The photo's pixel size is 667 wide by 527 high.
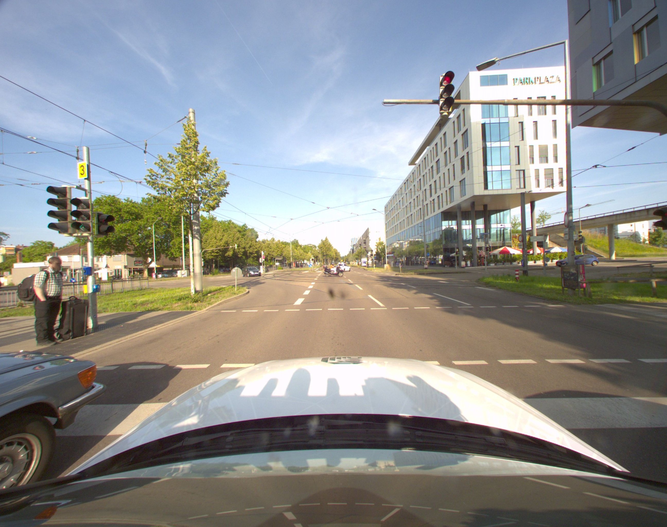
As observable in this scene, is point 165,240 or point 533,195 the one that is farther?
point 165,240

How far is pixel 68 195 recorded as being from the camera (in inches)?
230

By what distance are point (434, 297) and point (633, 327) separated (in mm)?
5365

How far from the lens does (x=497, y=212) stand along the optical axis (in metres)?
48.4

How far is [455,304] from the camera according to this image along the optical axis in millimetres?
8511

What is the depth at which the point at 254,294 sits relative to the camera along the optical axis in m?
12.5

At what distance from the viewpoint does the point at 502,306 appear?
7916 millimetres

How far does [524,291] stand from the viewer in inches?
418

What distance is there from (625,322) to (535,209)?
45.7 m

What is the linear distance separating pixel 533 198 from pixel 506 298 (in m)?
40.9

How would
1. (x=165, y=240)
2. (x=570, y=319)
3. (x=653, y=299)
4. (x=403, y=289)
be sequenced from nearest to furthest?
(x=570, y=319) < (x=653, y=299) < (x=403, y=289) < (x=165, y=240)

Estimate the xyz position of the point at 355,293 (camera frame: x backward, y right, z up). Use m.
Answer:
(-11.68, 0.80, -1.48)

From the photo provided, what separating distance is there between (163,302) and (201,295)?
74.9 inches

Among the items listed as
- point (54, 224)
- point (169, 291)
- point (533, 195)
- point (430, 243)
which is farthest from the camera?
point (430, 243)

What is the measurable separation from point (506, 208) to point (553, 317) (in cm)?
5039

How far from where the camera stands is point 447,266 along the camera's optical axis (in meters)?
47.1

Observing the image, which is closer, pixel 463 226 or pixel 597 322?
pixel 597 322

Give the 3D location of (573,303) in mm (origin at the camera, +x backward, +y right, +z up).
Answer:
(-8230, 7755, -1343)

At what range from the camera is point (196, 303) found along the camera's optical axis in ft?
32.4

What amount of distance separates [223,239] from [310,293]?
4962 centimetres

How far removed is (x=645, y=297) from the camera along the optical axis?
328 inches

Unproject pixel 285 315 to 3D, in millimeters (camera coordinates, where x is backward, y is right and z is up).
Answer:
(-7427, -1560, -1558)

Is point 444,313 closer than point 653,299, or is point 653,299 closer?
point 444,313
